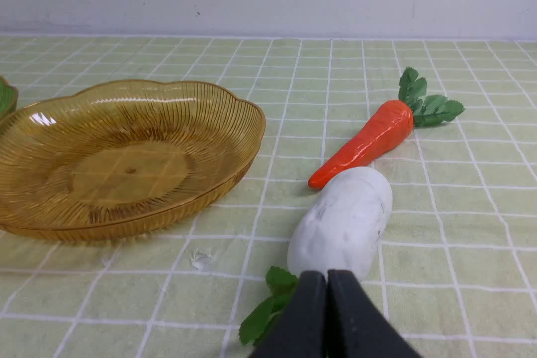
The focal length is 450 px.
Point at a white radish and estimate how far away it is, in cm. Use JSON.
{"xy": [338, 231], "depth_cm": 27.6}
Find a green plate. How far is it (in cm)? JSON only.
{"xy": [0, 92], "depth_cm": 48.0}
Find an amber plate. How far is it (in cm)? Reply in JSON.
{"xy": [113, 158], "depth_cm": 43.6}
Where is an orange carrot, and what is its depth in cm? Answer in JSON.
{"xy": [385, 131], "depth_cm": 42.6}
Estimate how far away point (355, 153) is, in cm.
40.4
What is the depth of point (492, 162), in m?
0.430
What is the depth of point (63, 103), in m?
0.458
